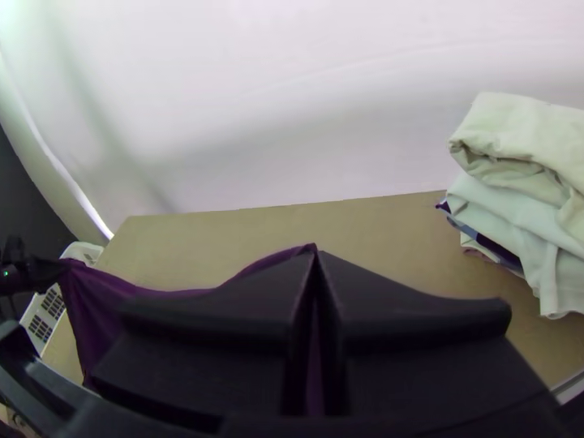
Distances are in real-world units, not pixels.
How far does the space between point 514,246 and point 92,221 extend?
4.478 ft

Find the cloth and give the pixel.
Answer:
(98, 301)

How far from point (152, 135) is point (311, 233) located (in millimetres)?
447

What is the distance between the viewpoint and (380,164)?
0.459m

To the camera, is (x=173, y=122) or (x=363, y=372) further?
(x=173, y=122)

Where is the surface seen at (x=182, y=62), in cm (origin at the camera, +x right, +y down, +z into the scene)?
(-21.3, -28.2, 43.0)

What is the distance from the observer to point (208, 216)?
1.956ft

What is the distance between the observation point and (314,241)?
42.4 cm

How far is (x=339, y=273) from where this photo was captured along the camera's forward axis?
7.1 centimetres

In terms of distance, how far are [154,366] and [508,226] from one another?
0.945ft

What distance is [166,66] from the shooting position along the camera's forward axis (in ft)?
1.450

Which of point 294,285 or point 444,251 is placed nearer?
point 294,285

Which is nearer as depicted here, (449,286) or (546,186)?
(546,186)

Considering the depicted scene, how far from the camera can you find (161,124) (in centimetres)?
55.3

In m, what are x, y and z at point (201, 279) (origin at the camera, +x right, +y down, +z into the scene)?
(-0.157, 0.107, 0.458)

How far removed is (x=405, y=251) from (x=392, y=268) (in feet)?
0.098

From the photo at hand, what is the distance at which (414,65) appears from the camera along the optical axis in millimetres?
326

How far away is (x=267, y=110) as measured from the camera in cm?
45.7
